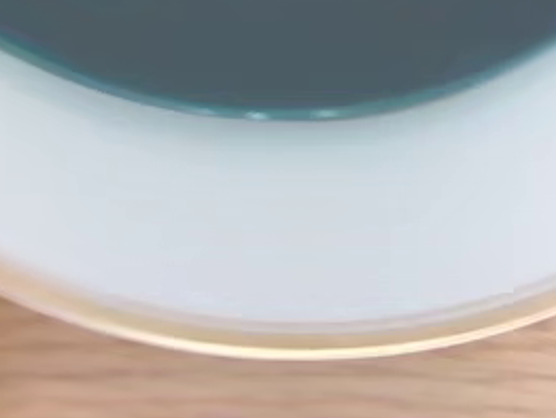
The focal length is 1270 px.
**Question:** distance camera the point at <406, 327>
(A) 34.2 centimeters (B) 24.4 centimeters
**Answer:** (B)

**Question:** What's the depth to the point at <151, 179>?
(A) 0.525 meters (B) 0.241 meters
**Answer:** (B)

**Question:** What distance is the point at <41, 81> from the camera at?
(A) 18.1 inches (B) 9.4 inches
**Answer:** (B)

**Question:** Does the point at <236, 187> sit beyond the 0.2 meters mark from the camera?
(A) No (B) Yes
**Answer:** (B)

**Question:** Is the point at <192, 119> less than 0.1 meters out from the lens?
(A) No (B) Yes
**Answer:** (A)

